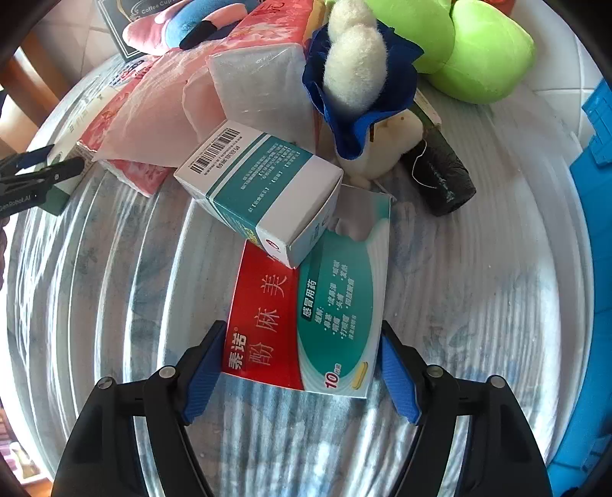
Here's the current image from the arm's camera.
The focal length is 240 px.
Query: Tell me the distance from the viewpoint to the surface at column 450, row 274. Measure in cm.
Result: 13.6 cm or so.
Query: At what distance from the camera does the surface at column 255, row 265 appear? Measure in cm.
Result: I'd estimate 12.3 cm.
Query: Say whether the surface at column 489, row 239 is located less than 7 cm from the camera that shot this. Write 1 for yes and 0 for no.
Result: 0
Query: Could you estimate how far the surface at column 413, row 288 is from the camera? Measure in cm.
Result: Somewhere near 13.6 cm.
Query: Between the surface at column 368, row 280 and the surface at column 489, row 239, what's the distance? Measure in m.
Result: 0.109 m
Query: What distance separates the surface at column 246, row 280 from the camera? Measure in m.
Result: I'd say 0.122 m.
